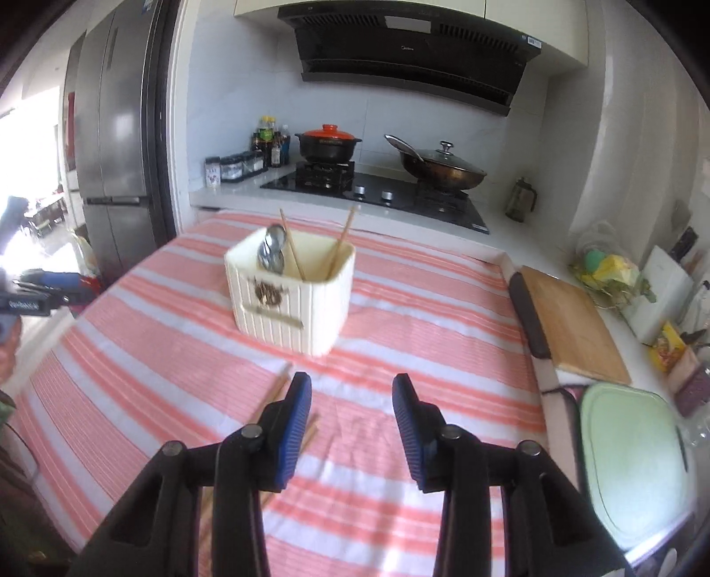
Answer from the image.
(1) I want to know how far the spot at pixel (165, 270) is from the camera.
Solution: 49.9 centimetres
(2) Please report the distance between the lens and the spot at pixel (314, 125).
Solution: 107.1 centimetres
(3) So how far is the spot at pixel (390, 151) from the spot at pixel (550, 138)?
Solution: 72.1 centimetres
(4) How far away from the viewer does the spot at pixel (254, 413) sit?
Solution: 30.0 centimetres
